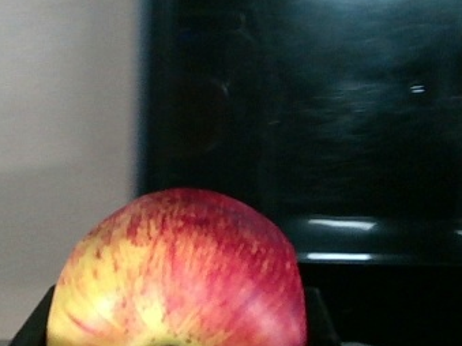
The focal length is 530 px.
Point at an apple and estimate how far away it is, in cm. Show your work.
Pixel: (177, 320)
Opposite edges: (48, 319), (307, 319)
Apparent span = 307 - 48 = 259 px
Real span ≈ 5.9 cm
Depth = focal length × real span / apparent span = 530 × 5.9 / 259 = 12.1 cm
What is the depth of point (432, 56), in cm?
31.1
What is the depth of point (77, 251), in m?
0.128
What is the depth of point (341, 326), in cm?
29.1
